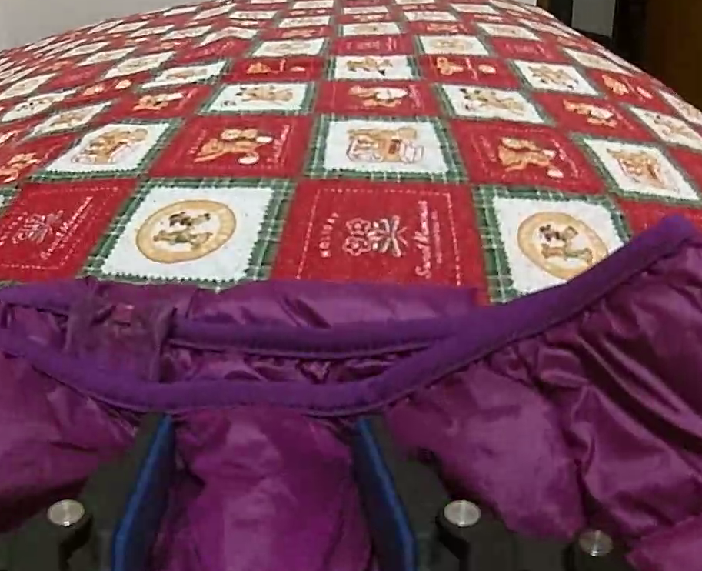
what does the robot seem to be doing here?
it looks like it's handling a piece of clothing laid on a bed, maybe to fold it.
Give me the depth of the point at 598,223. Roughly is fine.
24 cm.
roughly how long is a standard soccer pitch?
a standard soccer pitch is about 105 meters long.
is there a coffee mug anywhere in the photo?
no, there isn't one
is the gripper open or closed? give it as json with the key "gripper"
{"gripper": "open"}
